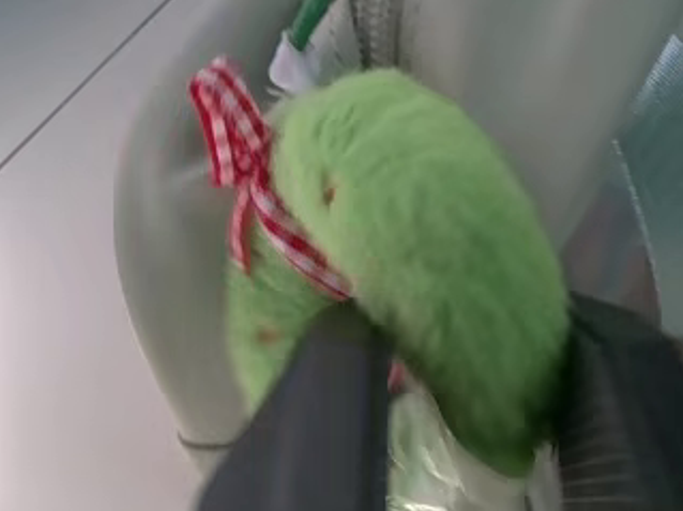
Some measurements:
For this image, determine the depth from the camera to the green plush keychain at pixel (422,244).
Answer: 8.1 centimeters
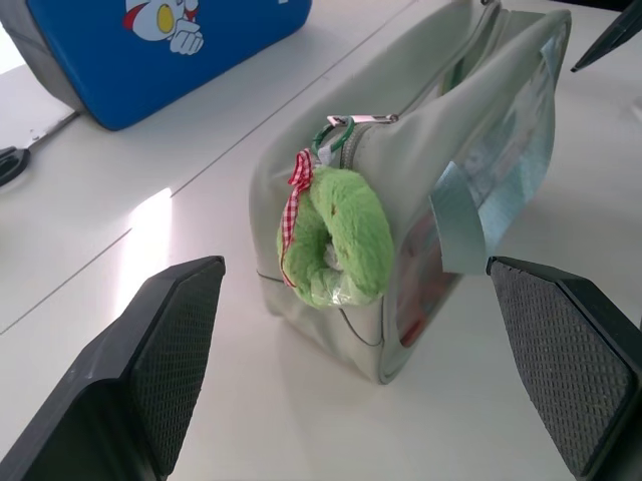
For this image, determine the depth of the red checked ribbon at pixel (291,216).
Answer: 16.0 centimeters
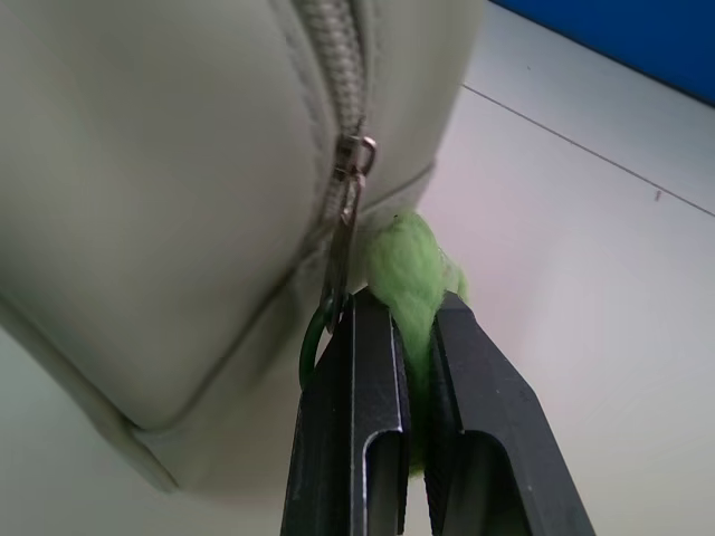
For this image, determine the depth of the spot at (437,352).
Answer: 6.8 centimeters
